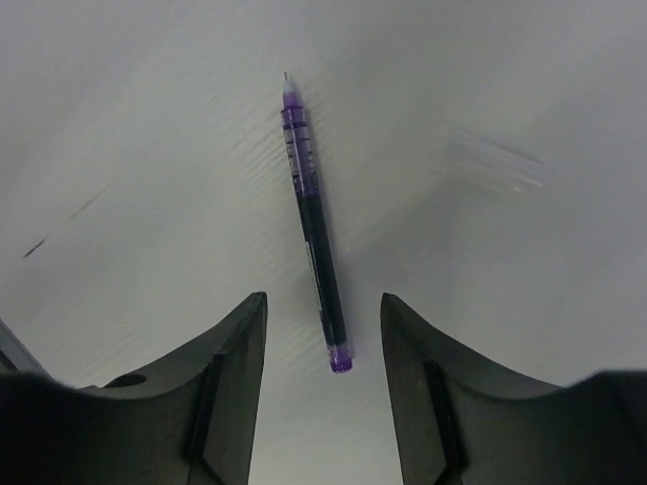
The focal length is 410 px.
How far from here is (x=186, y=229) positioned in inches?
6.99

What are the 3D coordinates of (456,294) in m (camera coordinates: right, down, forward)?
(0.054, 0.021, 0.166)

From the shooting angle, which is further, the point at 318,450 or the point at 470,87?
the point at 318,450

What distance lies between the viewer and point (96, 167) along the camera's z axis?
0.18 metres

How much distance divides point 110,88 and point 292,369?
5.58 inches

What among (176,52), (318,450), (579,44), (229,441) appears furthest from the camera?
(318,450)

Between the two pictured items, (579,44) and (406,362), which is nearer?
(406,362)

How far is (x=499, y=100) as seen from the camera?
14.9 centimetres

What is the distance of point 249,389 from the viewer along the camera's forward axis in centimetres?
11.2

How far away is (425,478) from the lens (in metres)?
0.08

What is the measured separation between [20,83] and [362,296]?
0.17 meters

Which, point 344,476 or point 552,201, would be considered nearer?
point 552,201

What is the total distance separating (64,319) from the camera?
0.20 metres

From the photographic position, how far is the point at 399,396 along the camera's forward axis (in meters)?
0.11

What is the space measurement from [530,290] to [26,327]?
0.762 feet

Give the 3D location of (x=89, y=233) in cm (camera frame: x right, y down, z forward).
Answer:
(-10.5, -0.4, 18.5)

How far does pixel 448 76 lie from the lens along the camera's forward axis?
150mm

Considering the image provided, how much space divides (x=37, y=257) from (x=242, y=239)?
3.98 inches

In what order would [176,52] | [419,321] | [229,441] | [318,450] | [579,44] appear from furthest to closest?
[318,450] → [176,52] → [579,44] → [419,321] → [229,441]

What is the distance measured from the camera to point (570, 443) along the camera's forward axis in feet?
0.13

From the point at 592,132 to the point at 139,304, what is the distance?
0.20 meters

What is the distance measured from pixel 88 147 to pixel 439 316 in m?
0.16

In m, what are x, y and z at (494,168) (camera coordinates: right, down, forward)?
(0.065, -0.028, 0.154)
